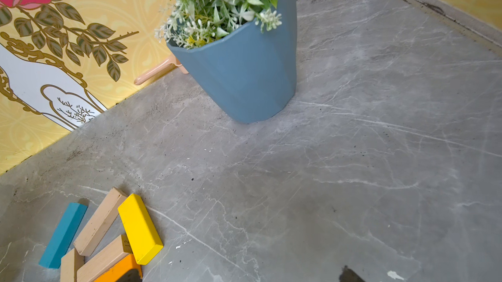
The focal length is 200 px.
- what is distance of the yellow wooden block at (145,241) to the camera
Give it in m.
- 0.246 m
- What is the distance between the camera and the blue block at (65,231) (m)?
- 0.314 m
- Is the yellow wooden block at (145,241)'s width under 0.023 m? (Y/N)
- N
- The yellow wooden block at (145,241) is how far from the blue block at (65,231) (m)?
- 0.170 m
